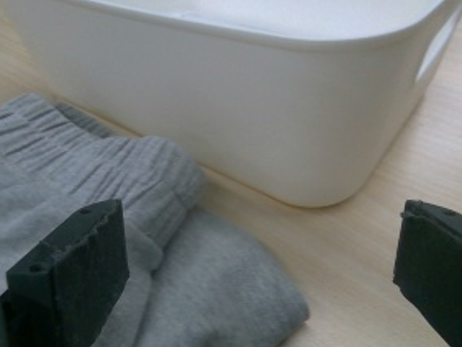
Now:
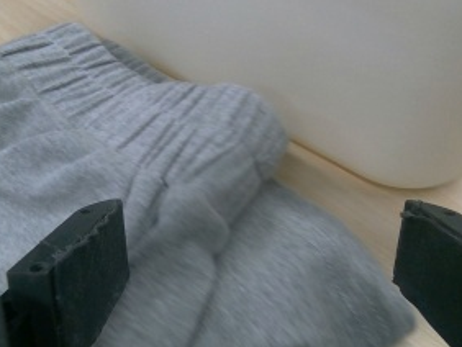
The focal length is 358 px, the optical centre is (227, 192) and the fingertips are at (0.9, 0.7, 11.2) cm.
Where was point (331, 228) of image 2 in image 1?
[244, 242]
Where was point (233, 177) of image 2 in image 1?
[157, 207]
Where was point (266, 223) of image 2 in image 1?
[195, 244]
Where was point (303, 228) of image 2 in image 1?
[222, 244]
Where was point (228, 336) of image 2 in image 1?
[158, 332]
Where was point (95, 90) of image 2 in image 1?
[51, 149]
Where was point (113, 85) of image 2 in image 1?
[66, 143]
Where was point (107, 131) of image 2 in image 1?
[60, 181]
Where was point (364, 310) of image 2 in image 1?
[267, 303]
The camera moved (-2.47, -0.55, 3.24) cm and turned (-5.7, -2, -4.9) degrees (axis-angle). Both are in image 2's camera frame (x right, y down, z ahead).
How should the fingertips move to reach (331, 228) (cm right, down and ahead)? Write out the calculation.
Match in image 1: (244, 242)
Lens distortion: small
With the camera's turn undone = (244, 242) rotated by (5.7, 2, 4.9) degrees = (254, 208)
Shift in x = 254 - 331 = -77 px
Pixels from centre = 254 - 227 = 27 px
Depth = (focal length * move right - pixels from centre * move ahead) / shift = (358 * (-2.47) - 27 * 3.24) / (-77) = (-884.26 - 87.48) / (-77) = -971.74 / (-77) = 12.6 cm
Right of the camera = (x - centre x) * depth / focal length = (331 - 227) * 12.6 / 358 = 3.7 cm
Down from the camera = (y - centre y) * depth / focal length = (228 - 192) * 12.6 / 358 = 1.3 cm
From the fingertips = (right, down, depth) - fingertips = (3.7, 1.3, 12.6) - (0.9, 0.7, 11.2) = (2.8, 0.6, 1.4) cm
Is that point where the fingertips would close? maybe
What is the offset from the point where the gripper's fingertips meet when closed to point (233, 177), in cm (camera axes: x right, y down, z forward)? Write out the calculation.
Match in image 1: (157, 207)
Lens distortion: small
With the camera's turn undone = (157, 207) rotated by (5.7, 2, 4.9) degrees = (170, 166)
Shift in x = 170 - 233 = -63 px
Pixels from centre = 170 - 227 = -57 px
Depth = (focal length * move right - pixels from centre * move ahead) / shift = (358 * (-2.47) - (-57) * 3.24) / (-63) = (-884.26 - (-184.68)) / (-63) = -699.58 / (-63) = 11.1 cm
Right of the camera = (x - centre x) * depth / focal length = (233 - 227) * 11.1 / 358 = 0.2 cm
Down from the camera = (y - centre y) * depth / focal length = (177 - 192) * 11.1 / 358 = -0.5 cm
From the fingertips = (right, down, depth) - fingertips = (0.2, -0.5, 11.1) - (0.9, 0.7, 11.2) = (-0.7, -1.2, -0.1) cm
Is that point where the fingertips would close? maybe
